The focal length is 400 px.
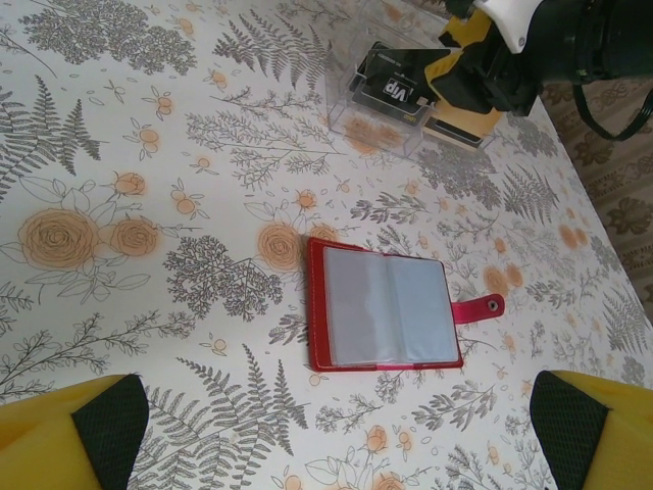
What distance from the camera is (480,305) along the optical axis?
1.235ft

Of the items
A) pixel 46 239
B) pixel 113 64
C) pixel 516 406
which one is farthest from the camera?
pixel 516 406

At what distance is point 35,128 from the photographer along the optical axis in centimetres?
25.4

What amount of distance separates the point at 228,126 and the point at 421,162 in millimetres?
229

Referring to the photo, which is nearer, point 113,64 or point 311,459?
point 311,459

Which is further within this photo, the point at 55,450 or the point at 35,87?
the point at 35,87

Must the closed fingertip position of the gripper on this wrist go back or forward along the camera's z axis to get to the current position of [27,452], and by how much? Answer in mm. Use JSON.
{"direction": "back", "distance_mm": 33}

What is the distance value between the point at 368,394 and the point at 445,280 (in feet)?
0.46

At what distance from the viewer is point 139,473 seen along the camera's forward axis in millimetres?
214

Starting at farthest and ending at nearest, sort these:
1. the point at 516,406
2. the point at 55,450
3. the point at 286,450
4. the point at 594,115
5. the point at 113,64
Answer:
the point at 594,115 → the point at 516,406 → the point at 113,64 → the point at 286,450 → the point at 55,450

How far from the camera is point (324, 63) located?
438 mm

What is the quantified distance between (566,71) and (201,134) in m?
0.27

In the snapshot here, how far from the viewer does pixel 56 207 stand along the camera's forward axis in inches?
9.56

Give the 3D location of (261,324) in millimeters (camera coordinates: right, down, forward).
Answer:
(-49, 56, 283)

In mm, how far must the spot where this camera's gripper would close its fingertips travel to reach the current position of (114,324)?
192

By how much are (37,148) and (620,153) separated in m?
0.83

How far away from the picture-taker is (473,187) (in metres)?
0.50

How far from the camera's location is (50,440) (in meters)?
0.06

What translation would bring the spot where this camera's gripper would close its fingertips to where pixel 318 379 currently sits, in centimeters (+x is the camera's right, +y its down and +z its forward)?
(-1.0, 6.3, 19.5)

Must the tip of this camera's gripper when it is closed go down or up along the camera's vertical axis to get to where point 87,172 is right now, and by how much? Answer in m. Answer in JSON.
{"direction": "up", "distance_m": 0.083}

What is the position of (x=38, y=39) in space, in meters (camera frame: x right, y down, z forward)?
(-0.206, -0.146, 0.278)

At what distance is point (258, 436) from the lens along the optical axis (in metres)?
0.25

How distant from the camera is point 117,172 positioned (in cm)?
27.1

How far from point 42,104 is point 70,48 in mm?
57

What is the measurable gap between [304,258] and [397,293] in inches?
3.47

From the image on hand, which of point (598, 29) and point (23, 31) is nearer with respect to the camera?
point (598, 29)

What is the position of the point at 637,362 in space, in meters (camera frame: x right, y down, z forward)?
(0.420, 0.160, 0.538)
